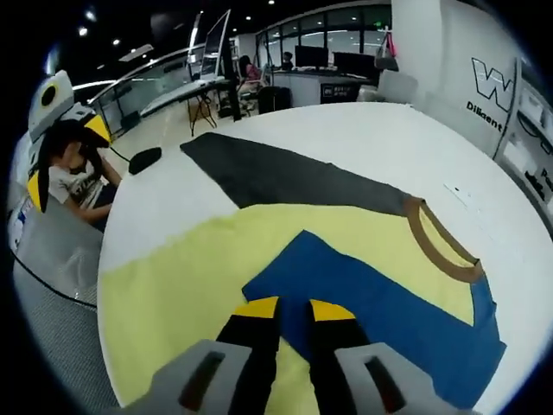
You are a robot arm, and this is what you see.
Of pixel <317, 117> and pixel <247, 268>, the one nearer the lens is pixel <247, 268>.
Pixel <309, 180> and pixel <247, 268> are 140 mm apart.
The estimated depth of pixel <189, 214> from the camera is 209 mm.
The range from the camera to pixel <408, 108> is 614 mm.
